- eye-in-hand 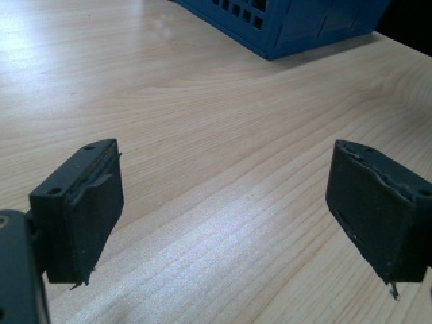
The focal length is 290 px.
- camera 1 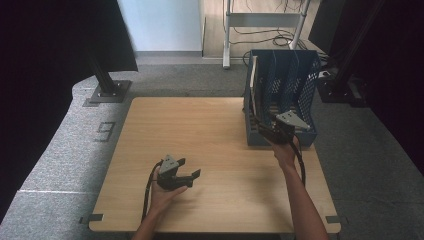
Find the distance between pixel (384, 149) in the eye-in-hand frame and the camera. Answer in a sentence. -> The range from the camera to pixel (384, 149) in the eye-in-hand frame is 0.25 meters.
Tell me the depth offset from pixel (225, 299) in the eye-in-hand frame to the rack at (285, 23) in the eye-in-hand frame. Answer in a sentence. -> How much farther the rack at (285, 23) in the eye-in-hand frame is than pixel (225, 299) in the eye-in-hand frame from the camera: 0.16 meters.
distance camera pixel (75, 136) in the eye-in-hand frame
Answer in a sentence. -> The range from the camera to pixel (75, 136) in the eye-in-hand frame is 0.19 meters.
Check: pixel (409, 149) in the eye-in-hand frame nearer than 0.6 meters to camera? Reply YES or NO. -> YES.
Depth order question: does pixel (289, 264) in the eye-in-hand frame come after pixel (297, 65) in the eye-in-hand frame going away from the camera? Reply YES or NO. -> NO.
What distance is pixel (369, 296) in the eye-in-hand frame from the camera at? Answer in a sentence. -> The picture puts pixel (369, 296) in the eye-in-hand frame at a depth of 0.15 meters.
